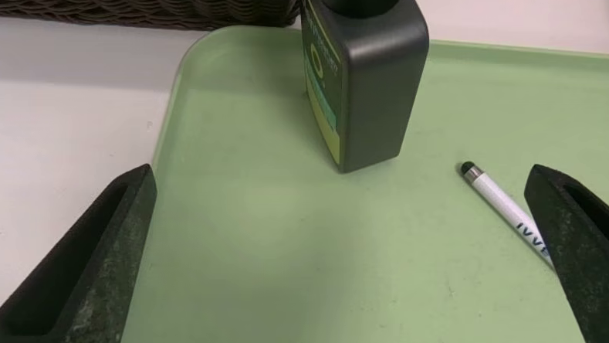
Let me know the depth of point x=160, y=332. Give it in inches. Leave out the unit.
9.4

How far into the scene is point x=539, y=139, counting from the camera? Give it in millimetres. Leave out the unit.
281

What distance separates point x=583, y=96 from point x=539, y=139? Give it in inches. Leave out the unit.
1.6

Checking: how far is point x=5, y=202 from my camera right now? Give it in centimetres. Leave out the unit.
27.4

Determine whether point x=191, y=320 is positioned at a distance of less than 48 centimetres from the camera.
yes

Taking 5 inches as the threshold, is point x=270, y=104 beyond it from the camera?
yes

